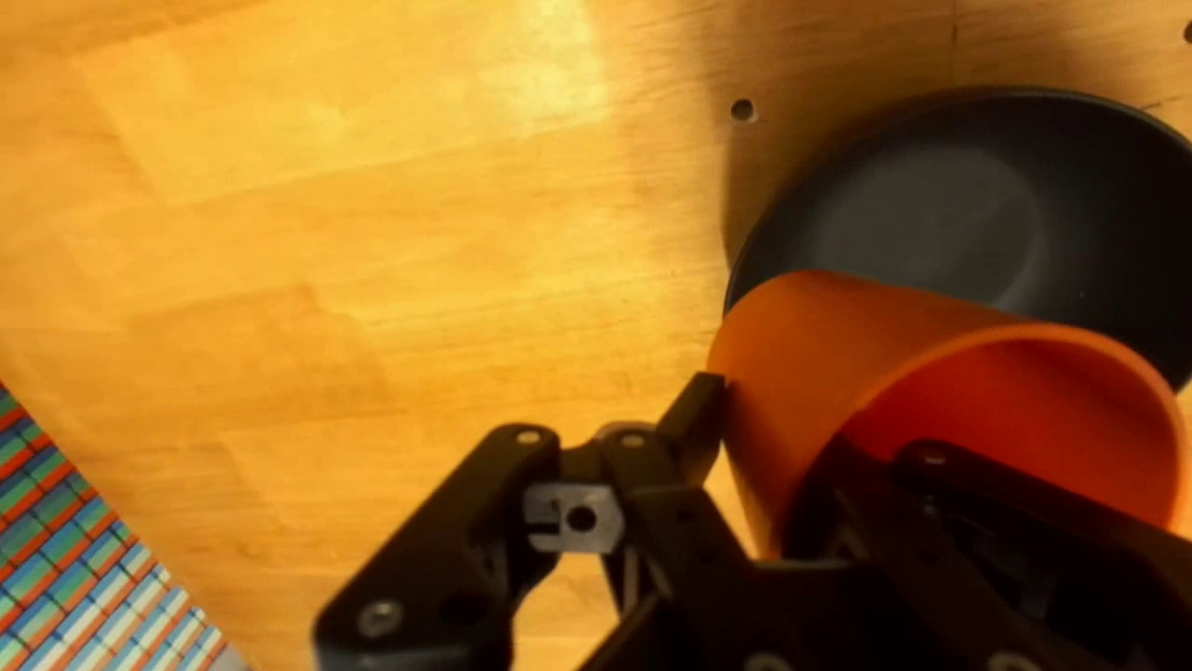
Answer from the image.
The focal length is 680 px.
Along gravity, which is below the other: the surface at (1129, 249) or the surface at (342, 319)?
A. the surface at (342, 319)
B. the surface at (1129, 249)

A.

